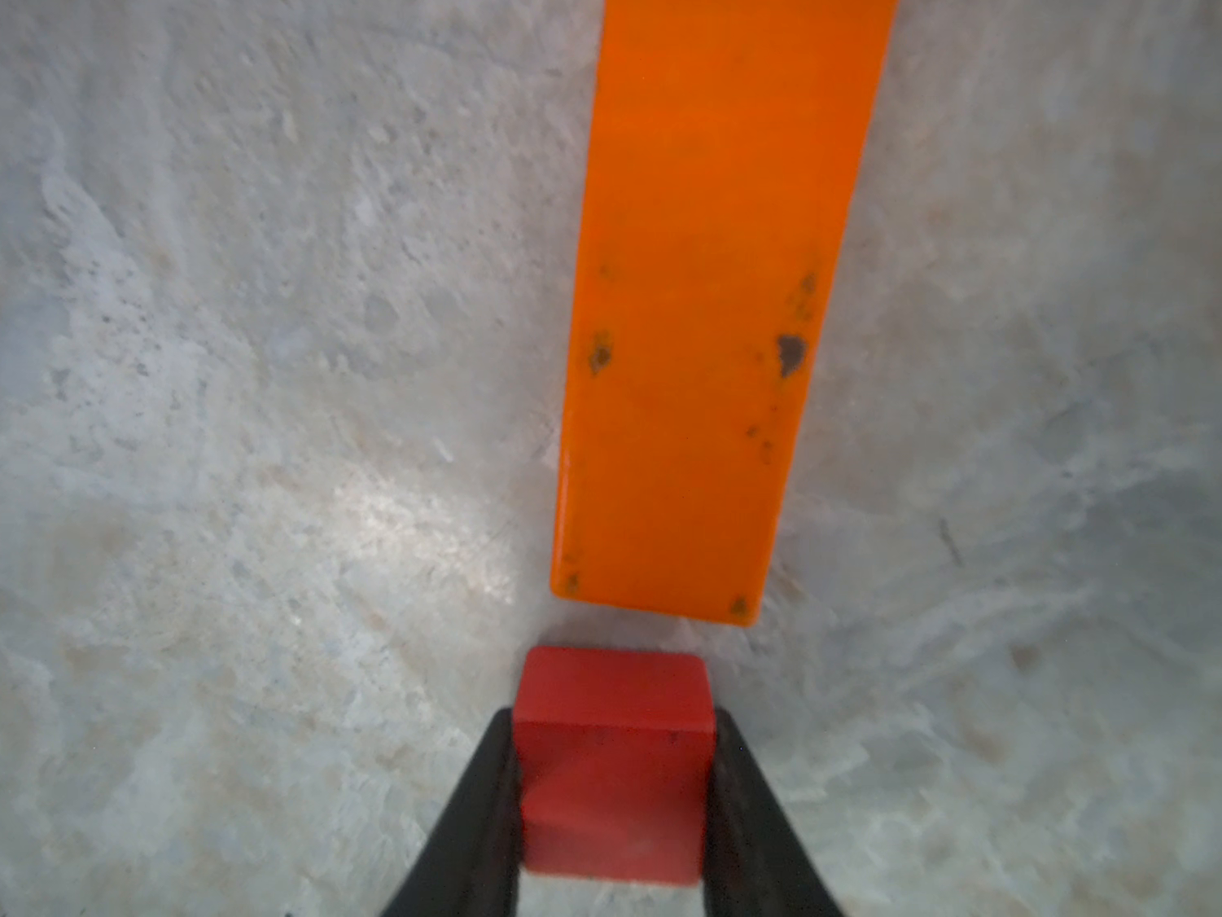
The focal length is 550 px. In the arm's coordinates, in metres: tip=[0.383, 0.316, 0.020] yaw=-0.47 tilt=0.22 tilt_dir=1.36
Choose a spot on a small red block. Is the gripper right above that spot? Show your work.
Small red block: pixel (610, 752)
Where the gripper would land: (621, 740)
Offset right in the picture: about -0.001 m
Offset up in the picture: about 0.009 m (as if seen from straight overhead; perspective puts the point's pixel below the landing spot)
Picture right, in the arm's axes = (cos(yaw), sin(yaw)) = (cos(-0.47), sin(-0.47)) = (0.892, -0.453)
Picture up, in the arm's axes = (-sin(yaw), cos(yaw)) = (0.453, 0.892)
Move = offset right * picture right + offset up * picture up = -0.001 * (0.892, -0.453) + 0.009 * (0.453, 0.892) = (0.003, 0.008) m
Goal = tip + move = (0.383, 0.316) + (0.003, 0.008) = (0.386, 0.324) m
Distance to move = sqrt(0.003^2 + 0.008^2) = 0.009 m
Lined up (within 0.02 m)? 0.009 < 0.02, so yes
